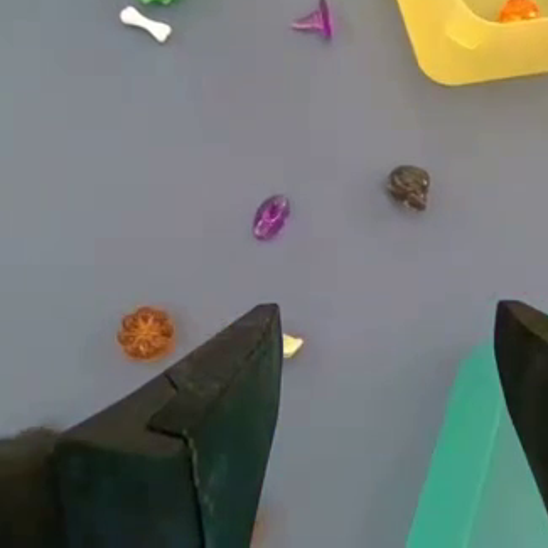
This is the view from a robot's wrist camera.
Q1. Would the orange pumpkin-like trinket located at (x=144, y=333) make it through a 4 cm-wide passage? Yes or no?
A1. yes

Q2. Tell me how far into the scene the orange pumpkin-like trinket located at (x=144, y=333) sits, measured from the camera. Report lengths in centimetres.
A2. 24.0

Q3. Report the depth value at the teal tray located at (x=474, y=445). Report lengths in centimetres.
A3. 21.5

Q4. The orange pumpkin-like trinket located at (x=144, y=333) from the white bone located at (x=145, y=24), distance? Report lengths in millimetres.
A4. 157

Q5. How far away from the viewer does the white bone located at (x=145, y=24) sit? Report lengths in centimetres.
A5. 28.0

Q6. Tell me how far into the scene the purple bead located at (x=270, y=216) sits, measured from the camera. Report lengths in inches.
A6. 10.6

